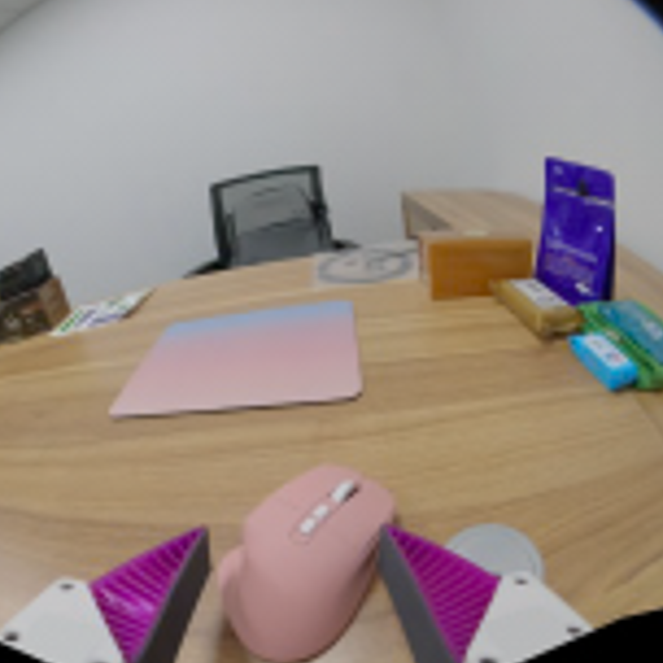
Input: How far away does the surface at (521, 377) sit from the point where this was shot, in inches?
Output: 12.7 inches
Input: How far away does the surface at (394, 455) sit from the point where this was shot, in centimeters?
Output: 26.1 centimeters
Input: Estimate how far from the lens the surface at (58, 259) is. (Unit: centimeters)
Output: 175.4 centimeters
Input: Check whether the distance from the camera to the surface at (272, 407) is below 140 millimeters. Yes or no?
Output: No
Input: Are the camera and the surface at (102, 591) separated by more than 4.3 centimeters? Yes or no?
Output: Yes
